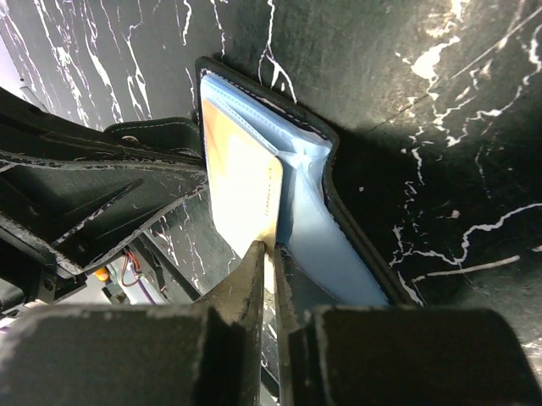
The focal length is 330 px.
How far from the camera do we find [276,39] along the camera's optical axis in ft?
0.348

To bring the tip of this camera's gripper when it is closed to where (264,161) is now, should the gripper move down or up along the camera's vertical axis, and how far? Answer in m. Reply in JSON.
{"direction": "up", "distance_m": 0.036}

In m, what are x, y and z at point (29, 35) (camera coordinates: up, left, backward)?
(0.173, 0.247, -0.331)

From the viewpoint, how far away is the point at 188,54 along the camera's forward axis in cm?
14.6

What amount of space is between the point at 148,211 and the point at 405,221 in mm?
127

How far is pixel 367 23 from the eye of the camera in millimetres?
83

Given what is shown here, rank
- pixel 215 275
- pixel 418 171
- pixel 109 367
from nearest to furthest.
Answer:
pixel 109 367
pixel 418 171
pixel 215 275

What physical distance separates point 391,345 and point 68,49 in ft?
1.061

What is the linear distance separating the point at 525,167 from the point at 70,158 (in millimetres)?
153

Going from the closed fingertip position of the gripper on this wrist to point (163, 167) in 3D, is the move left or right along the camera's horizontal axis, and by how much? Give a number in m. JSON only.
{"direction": "left", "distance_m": 0.051}

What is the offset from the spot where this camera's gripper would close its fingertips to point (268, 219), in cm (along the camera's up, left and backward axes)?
(1.4, 0.0, 1.6)

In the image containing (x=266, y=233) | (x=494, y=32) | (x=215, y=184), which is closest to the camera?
(x=494, y=32)

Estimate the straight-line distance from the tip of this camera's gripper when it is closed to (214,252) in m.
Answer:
0.105

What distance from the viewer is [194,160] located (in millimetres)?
173

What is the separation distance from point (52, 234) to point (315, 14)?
0.142 meters

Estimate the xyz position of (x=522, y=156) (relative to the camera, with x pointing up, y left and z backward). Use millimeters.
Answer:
(11, -55, -72)

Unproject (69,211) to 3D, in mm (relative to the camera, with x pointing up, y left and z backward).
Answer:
(-2, 96, -154)

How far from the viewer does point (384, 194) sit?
4.15 inches

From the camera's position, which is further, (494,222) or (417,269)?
(417,269)

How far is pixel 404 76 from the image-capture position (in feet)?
0.271

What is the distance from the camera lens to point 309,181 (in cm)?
11.1

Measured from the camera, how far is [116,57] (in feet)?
0.670

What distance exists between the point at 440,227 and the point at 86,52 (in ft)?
0.847

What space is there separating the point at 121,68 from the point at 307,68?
0.154 meters

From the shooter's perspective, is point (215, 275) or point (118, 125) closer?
point (118, 125)

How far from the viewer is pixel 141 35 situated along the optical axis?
0.168 metres
